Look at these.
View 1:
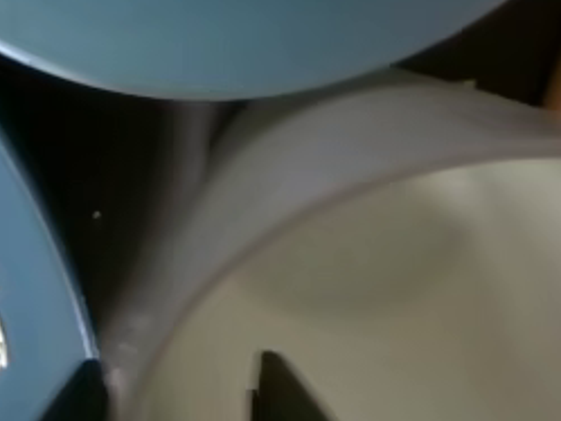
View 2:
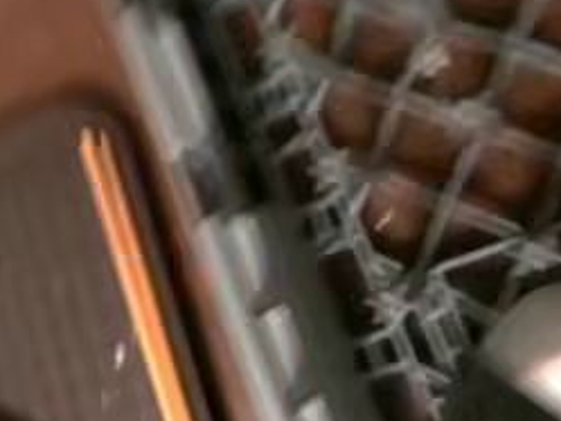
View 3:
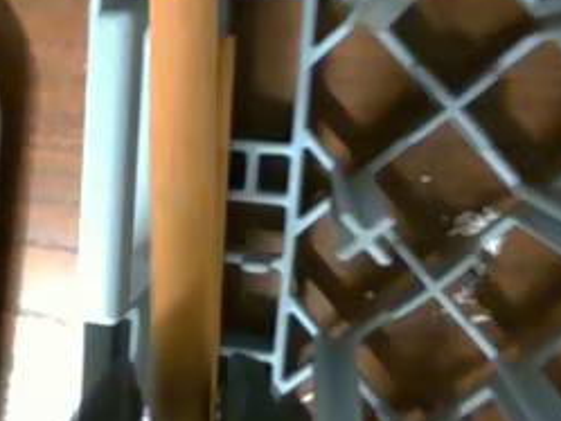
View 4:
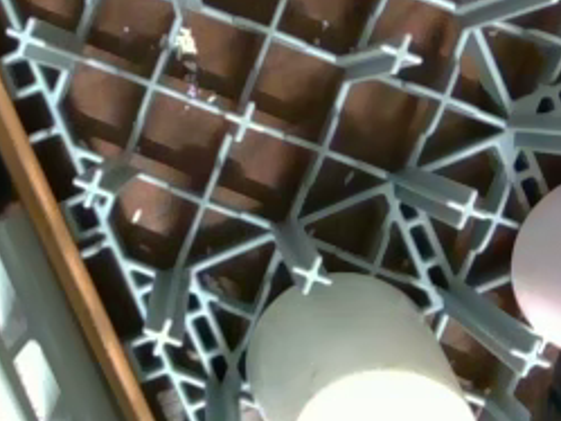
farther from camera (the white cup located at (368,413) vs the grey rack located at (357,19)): the grey rack
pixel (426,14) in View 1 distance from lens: 10.7 centimeters
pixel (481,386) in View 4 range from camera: 34.4 centimeters
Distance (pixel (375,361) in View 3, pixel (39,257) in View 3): 12.1 centimeters
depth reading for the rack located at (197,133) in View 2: 30.7 centimeters
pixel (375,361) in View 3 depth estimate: 25.2 centimeters
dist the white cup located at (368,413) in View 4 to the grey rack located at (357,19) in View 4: 16.9 centimeters
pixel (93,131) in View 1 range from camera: 14.3 centimeters
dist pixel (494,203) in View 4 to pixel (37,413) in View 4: 20.1 centimeters
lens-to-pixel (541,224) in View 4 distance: 31.2 centimeters
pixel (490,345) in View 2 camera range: 32.2 centimeters
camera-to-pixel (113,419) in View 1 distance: 8.3 centimeters
